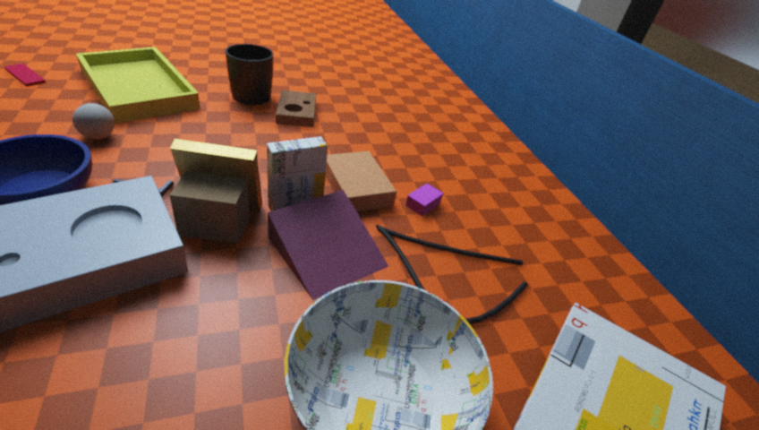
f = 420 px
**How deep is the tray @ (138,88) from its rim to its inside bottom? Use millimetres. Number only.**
18

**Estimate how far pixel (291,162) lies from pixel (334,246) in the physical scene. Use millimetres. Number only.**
97

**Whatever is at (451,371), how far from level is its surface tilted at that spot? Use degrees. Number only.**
46

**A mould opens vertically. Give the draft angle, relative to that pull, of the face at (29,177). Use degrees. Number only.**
89

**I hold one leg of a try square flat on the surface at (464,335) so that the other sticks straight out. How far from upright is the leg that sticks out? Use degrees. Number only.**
81

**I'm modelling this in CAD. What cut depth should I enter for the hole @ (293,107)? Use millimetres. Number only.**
11

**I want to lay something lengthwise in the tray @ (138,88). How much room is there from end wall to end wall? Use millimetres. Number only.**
172

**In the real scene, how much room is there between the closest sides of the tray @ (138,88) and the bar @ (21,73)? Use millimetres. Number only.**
50

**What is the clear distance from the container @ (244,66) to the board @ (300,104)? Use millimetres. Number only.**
15

